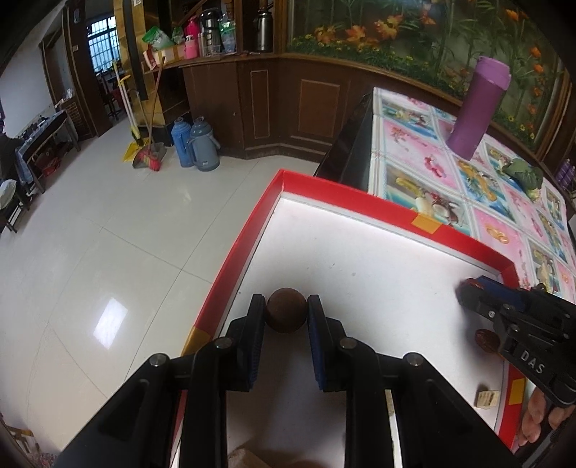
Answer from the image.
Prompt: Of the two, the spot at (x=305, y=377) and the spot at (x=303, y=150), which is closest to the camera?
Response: spot at (x=305, y=377)

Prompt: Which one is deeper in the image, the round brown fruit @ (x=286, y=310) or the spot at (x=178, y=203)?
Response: spot at (x=178, y=203)

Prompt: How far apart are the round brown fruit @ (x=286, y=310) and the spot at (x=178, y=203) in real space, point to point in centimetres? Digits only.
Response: 133.2

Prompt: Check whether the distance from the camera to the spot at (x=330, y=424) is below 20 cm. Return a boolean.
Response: true

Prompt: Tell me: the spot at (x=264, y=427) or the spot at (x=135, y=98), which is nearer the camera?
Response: spot at (x=264, y=427)

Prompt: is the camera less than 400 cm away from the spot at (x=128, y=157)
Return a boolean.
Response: true

